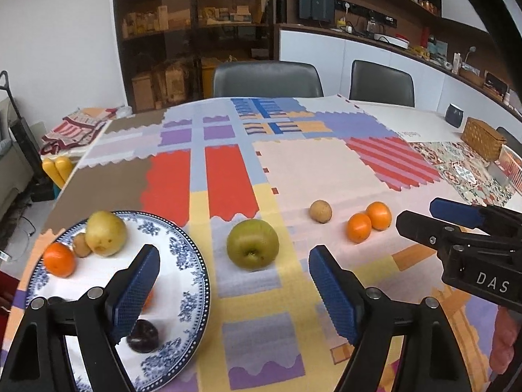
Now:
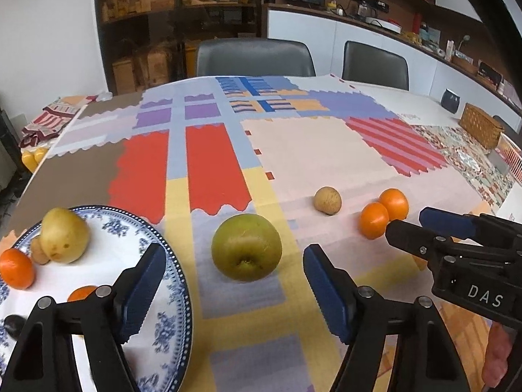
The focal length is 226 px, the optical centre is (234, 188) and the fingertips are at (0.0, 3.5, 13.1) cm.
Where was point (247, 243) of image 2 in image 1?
[252, 240]
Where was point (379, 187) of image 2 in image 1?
[368, 200]
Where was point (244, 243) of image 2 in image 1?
[250, 240]
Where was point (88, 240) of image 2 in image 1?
[126, 238]
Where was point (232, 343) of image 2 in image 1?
[239, 317]
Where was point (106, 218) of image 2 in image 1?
[140, 221]
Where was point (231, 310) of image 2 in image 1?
[240, 292]
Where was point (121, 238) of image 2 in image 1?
[154, 237]
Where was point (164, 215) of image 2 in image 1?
[188, 220]
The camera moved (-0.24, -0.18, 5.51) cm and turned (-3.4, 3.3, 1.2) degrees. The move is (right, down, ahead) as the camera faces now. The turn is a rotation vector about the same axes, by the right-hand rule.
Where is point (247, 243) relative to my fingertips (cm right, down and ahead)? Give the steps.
In image 1: (252, 240)
Lens distortion: small
Without the rotation = (252, 240) rotated by (3.4, -3.3, -1.2) degrees = (240, 226)
Shift in y = 226 - 243 = -17 px
Pixels from centre = 226 - 188 = 38 px
Depth = (focal length × move down - pixels from centre × move ahead) / shift = (226 × (-0.18) - 38 × 5.51) / (-17) = (-40.68 - 209.38) / (-17) = -250.06 / (-17) = 14.7 cm
Right of the camera = (x - centre x) × depth / focal length = (247 - 234) × 14.7 / 226 = 0.8 cm
Down from the camera = (y - centre y) × depth / focal length = (243 - 188) × 14.7 / 226 = 3.6 cm
From the fingertips = (right, down, depth) - fingertips = (0.8, 3.6, 14.7) - (0.0, 3.5, 13.1) = (0.8, 0.1, 1.6) cm
Between the fingers? no
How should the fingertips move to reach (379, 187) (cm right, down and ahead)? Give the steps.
In image 1: (368, 200)
Lens distortion: too large to triangulate
Estimated depth ≈ 23.6 cm
Right of the camera ≈ 17.8 cm
Down from the camera ≈ -0.1 cm
From the fingertips = (right, down, depth) - fingertips = (17.8, -0.1, 23.6) - (0.0, 3.5, 13.1) = (17.8, -3.6, 10.5) cm
Between the fingers? no
